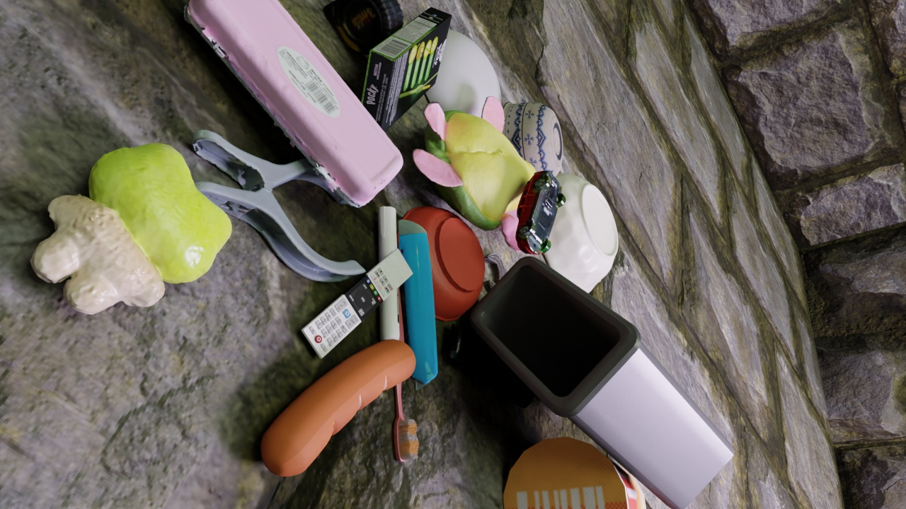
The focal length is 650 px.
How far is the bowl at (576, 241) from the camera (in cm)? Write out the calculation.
Edge pixels: (592, 184), (575, 285)
Actual size across the line of sight ~ 14.6 cm
Size in pixels = sqrt((592 - 575)**2 + (285 - 184)**2) = 102 px
Distance from the camera = focal length * actual size / size in pixels = 650 * 14.6 / 102 = 93.0 cm
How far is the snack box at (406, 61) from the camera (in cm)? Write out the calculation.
Edge pixels: (451, 15), (363, 104)
Actual size across the line of sight ~ 12.5 cm
Size in pixels = sqrt((451 - 363)**2 + (104 - 15)**2) = 125 px
Distance from the camera = focal length * actual size / size in pixels = 650 * 12.5 / 125 = 65.0 cm
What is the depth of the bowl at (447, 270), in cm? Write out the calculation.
Edge pixels: (419, 206), (460, 316)
Actual size across the line of sight ~ 11.9 cm
Size in pixels = sqrt((460 - 419)**2 + (316 - 206)**2) = 117 px
Distance from the camera = focal length * actual size / size in pixels = 650 * 11.9 / 117 = 66.1 cm
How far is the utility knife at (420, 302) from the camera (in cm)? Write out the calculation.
Edge pixels: (412, 221), (425, 384)
Actual size across the line of sight ~ 15.1 cm
Size in pixels = sqrt((425 - 412)**2 + (384 - 221)**2) = 164 px
Distance from the camera = focal length * actual size / size in pixels = 650 * 15.1 / 164 = 59.8 cm
